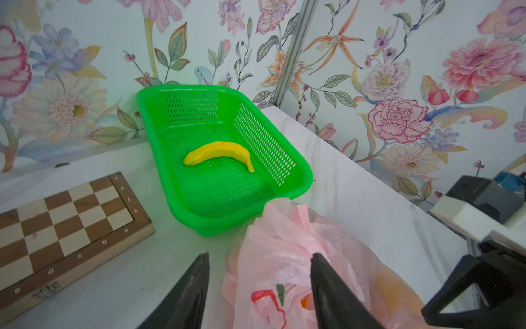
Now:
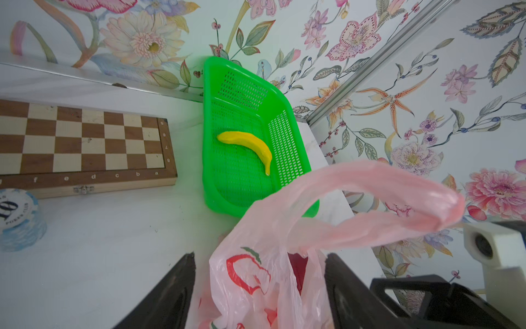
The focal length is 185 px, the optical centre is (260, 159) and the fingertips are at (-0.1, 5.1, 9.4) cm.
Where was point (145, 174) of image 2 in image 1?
[113, 238]
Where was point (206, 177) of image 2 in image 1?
[177, 213]
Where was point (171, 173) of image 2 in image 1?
[144, 222]
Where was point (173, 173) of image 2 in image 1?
[146, 220]
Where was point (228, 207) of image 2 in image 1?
[222, 222]
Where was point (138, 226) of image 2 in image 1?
[129, 295]
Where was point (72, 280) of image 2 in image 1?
out of view
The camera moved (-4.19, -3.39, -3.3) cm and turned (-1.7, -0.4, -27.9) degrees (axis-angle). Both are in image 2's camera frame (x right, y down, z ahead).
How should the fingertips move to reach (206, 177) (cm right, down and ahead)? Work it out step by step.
Match in image 1: (177, 213)
Lens distortion: small
With the camera's turn undone = (177, 213) rotated by (1.7, 0.4, 27.9) degrees = (165, 163)
Shift in x = 165 - 206 = -41 px
Pixels from centre = 165 - 260 = -95 px
Depth = (focal length · move right - pixels from centre · move ahead) / shift = (185 · (-4.19) - (-95) · (-3.3)) / (-41) = (-775.15 - 313.5) / (-41) = -1088.65 / (-41) = 26.6 cm
Right of the camera ≈ -7.8 cm
Down from the camera ≈ 2.3 cm
From the fingertips = (right, down, depth) - fingertips = (-7.8, 2.3, 26.6) - (-0.1, 5.1, 9.4) = (-7.7, -2.8, 17.2) cm
Between the fingers? no
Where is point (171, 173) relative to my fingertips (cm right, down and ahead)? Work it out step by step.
Match in image 1: (144, 222)
Lens distortion: small
With the camera's turn undone = (144, 222) rotated by (1.7, 0.4, 27.9) degrees = (132, 155)
Shift in x = 132 - 171 = -39 px
Pixels from centre = 132 - 260 = -128 px
Depth = (focal length · move right - pixels from centre · move ahead) / shift = (185 · (-4.19) - (-128) · (-3.3)) / (-39) = (-775.15 - 422.4) / (-39) = -1197.55 / (-39) = 30.7 cm
Right of the camera ≈ -14.8 cm
Down from the camera ≈ 2.1 cm
From the fingertips = (right, down, depth) - fingertips = (-14.8, 2.1, 30.7) - (-0.1, 5.1, 9.4) = (-14.7, -3.0, 21.3) cm
Between the fingers? no
